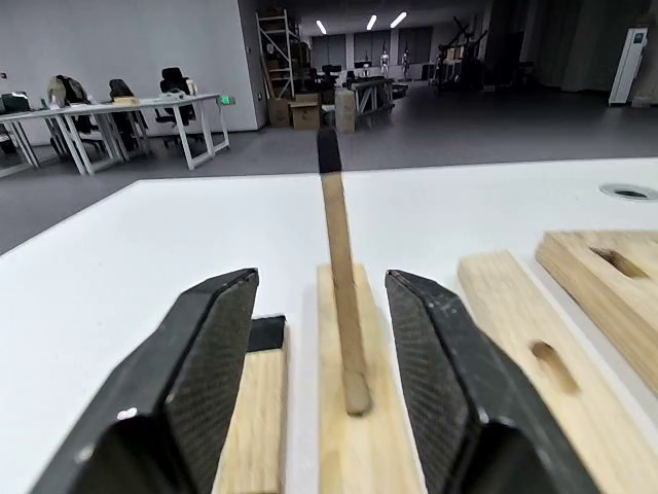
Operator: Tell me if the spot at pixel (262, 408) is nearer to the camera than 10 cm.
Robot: no
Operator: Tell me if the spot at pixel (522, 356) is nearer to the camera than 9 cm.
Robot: no
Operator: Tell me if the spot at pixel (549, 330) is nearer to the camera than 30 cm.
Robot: yes
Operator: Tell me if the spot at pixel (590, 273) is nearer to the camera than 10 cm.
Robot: no
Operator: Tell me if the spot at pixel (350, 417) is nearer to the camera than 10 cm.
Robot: no
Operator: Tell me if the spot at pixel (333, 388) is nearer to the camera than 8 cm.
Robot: no
